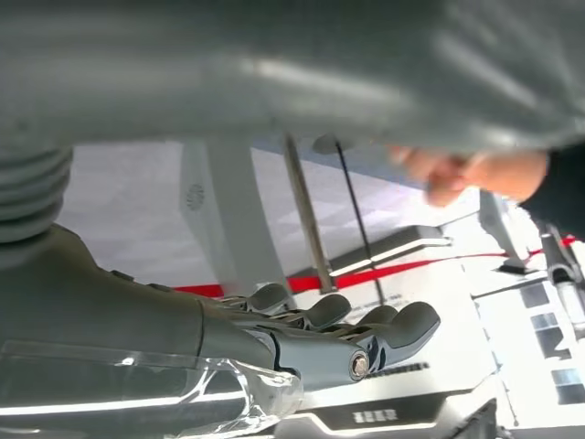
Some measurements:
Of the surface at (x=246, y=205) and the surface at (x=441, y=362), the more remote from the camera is the surface at (x=441, y=362).
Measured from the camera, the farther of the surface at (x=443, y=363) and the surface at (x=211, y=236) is the surface at (x=443, y=363).
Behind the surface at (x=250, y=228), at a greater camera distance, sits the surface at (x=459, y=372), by 3.62m.
